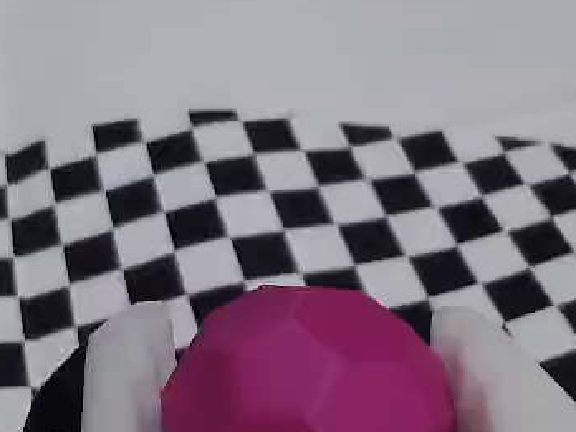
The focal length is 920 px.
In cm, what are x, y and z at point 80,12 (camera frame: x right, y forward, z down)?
(-10.4, 42.9, -9.9)

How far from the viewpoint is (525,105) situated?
37.9 cm

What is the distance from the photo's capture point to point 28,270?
12.53 inches

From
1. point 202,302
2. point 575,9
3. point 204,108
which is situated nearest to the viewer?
point 202,302

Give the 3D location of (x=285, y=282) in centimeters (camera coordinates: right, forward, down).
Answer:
(-0.1, 30.7, 2.2)

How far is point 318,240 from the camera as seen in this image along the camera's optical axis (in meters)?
0.32

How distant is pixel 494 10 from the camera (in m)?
0.43

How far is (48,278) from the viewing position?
0.32 metres

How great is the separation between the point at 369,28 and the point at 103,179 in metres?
0.15

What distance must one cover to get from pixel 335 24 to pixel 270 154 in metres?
0.10

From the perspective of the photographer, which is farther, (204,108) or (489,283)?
(204,108)

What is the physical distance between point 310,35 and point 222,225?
12.7cm

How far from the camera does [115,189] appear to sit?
1.116 ft

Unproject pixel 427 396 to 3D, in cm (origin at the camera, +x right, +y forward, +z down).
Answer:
(1.5, 9.9, 2.0)

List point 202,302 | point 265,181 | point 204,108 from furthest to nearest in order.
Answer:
point 204,108
point 265,181
point 202,302

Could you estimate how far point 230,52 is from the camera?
0.40 m

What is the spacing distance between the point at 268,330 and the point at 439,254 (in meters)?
0.23

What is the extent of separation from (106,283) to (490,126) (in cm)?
16.9

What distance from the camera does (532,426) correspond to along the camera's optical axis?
0.09 m

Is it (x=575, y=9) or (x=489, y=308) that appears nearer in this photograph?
(x=489, y=308)

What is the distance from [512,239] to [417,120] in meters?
0.07

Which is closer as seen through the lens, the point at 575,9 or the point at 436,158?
the point at 436,158

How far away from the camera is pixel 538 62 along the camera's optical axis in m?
0.40
